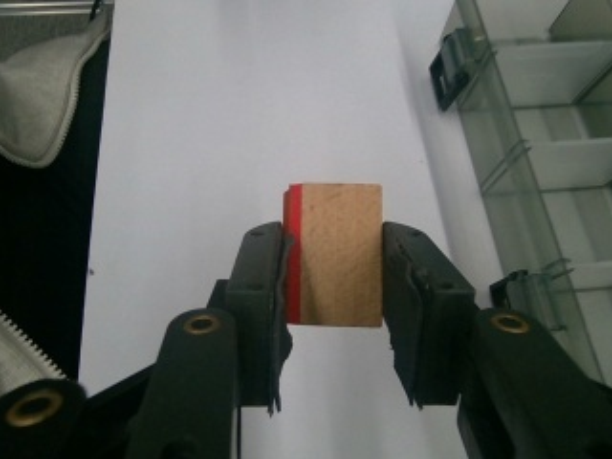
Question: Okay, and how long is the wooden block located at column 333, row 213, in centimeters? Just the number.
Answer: 2.9

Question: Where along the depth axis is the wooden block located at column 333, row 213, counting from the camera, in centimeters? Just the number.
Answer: 8.7

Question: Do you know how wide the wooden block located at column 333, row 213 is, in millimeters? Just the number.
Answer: 19

